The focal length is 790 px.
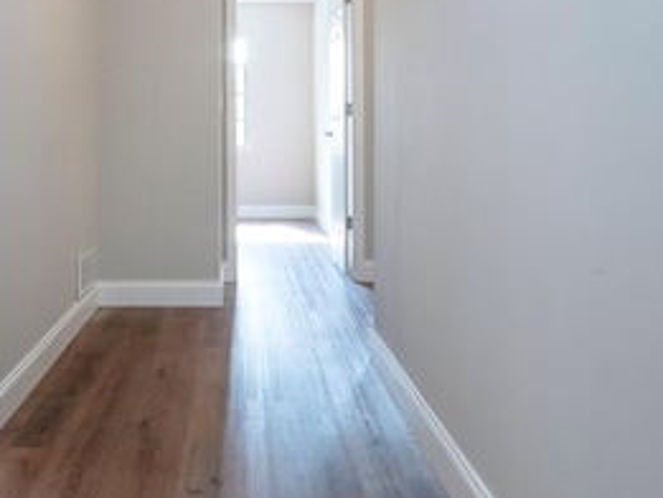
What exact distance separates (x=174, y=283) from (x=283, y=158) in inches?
209

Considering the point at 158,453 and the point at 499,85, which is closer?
the point at 499,85

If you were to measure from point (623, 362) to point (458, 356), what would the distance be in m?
0.89

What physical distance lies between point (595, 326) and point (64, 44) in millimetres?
2835

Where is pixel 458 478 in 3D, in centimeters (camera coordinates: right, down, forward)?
(30, 56, 198)

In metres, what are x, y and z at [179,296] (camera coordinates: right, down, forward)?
(-0.87, 0.26, 4.39)

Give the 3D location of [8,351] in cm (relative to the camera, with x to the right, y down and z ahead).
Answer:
(-107, 34, 254)

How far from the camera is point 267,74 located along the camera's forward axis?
938 cm

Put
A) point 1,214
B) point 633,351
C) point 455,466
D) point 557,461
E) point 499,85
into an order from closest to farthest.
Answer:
point 633,351 < point 557,461 < point 499,85 < point 455,466 < point 1,214

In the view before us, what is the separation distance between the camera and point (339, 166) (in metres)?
6.23

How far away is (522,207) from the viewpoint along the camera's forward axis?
1540mm

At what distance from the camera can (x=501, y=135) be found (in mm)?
1649

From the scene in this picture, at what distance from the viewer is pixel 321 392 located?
2913 millimetres

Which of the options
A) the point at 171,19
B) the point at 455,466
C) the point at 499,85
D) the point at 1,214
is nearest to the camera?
the point at 499,85

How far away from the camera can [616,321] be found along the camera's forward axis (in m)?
1.17

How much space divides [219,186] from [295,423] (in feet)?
7.11

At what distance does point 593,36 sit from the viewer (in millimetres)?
1217

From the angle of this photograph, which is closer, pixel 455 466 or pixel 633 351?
pixel 633 351

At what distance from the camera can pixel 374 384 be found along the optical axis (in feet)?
9.89

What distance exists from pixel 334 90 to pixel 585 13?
17.4 feet

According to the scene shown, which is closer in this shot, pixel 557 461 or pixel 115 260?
pixel 557 461

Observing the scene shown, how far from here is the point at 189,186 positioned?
4.37 meters

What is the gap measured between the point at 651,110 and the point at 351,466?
1.48 m
